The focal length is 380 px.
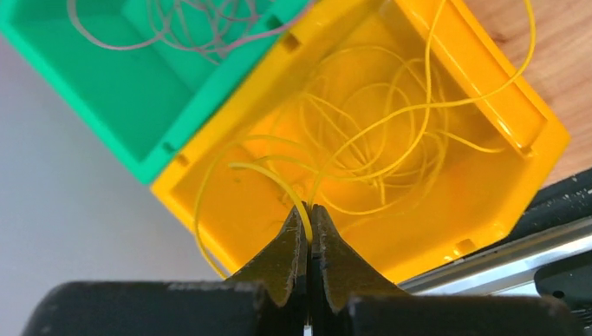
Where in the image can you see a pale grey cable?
[199,7]

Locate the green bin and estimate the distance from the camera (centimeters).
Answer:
[139,102], 23.5 centimeters

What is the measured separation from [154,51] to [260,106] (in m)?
0.129

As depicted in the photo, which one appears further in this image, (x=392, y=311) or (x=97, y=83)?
(x=97, y=83)

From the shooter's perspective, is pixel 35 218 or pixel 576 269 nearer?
pixel 576 269

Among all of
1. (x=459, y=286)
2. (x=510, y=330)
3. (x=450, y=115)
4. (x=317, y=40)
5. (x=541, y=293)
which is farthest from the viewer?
(x=459, y=286)

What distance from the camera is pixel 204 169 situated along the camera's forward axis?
0.714 ft

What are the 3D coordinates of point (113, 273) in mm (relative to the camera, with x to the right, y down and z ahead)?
(-126, 72, 264)

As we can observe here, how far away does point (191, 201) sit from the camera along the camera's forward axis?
8.61 inches

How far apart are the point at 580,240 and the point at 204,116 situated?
0.226 m

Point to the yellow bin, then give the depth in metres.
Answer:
[494,189], 0.170 metres

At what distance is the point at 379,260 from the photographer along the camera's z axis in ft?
0.654

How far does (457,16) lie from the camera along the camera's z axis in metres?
0.162

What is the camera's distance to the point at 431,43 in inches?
6.42

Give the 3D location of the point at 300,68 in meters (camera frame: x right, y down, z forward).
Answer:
(0.002, -0.050, 0.187)

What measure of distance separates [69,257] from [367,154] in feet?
0.671

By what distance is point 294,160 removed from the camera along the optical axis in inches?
10.15

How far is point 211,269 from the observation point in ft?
1.055

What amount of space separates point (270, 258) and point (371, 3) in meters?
0.128

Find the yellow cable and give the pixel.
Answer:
(373, 131)

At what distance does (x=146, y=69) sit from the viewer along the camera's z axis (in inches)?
10.03
